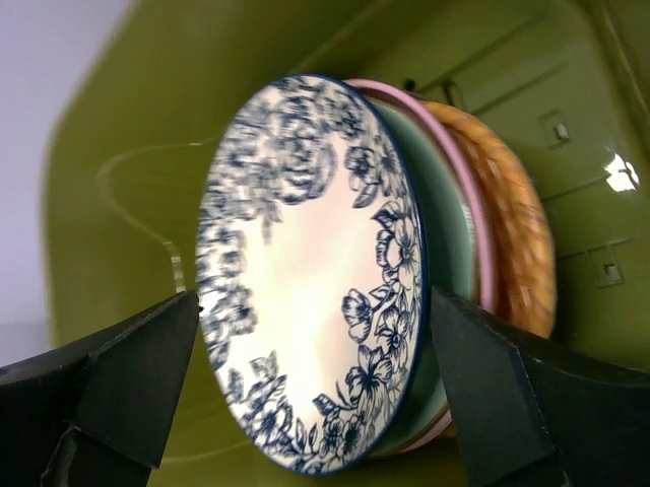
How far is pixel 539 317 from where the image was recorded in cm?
14.9

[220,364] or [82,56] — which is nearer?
[220,364]

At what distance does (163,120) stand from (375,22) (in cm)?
17.3

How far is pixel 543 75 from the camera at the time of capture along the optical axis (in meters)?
0.216

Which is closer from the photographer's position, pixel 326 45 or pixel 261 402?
pixel 261 402

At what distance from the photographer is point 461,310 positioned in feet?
0.381

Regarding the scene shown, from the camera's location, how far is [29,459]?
6.6 centimetres

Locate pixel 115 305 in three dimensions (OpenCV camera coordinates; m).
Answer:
(-0.175, 0.049, 0.329)

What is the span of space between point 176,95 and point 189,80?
0.019 m

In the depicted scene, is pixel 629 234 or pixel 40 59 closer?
pixel 629 234

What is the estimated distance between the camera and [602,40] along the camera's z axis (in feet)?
0.643

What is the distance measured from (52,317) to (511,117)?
0.344 metres

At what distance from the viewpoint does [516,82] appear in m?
0.225

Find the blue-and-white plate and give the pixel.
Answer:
(305,265)

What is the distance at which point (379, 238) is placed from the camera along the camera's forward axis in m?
0.174

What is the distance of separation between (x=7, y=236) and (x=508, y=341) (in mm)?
686

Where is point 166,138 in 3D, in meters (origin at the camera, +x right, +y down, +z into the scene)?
(-0.132, -0.089, 0.327)

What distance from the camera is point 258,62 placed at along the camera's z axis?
273 mm
